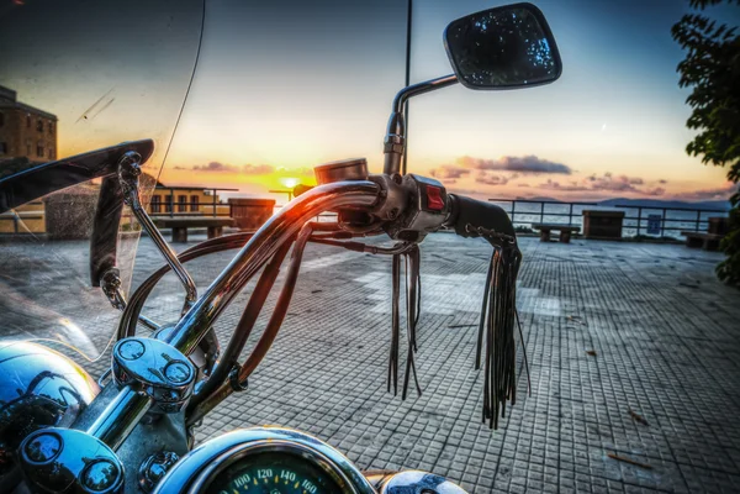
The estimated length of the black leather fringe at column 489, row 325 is two hundred fifty-six millimetres.
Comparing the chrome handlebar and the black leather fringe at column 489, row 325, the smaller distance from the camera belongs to the chrome handlebar.
